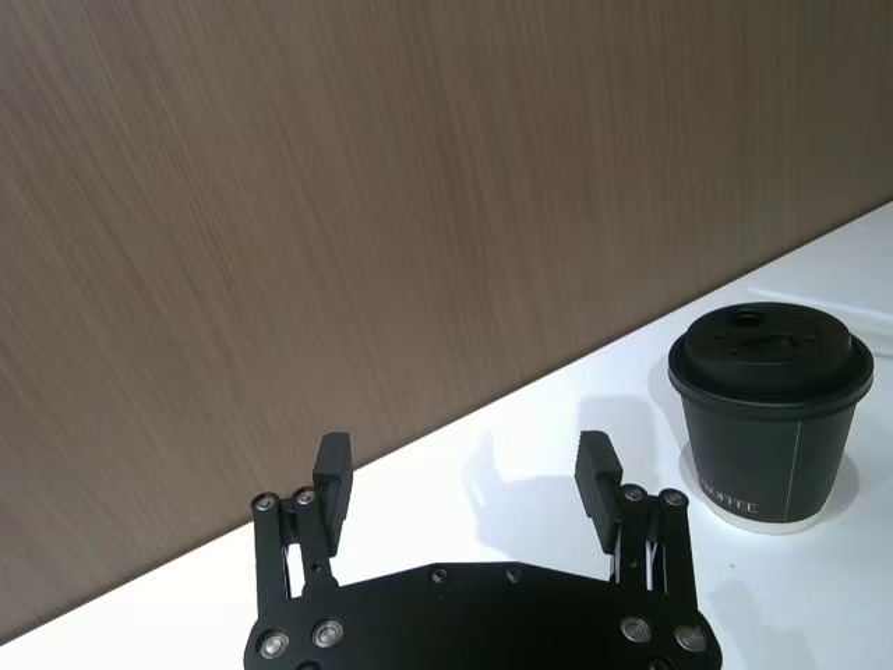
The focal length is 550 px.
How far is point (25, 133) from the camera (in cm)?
28.4
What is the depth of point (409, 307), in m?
0.414
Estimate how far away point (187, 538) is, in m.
0.395
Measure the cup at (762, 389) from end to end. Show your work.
Physical size ≈ 11.4 cm
Endpoints: (718, 506), (794, 305)
Size in the image = √((794 − 718)² + (506 − 305)²) = 215 px
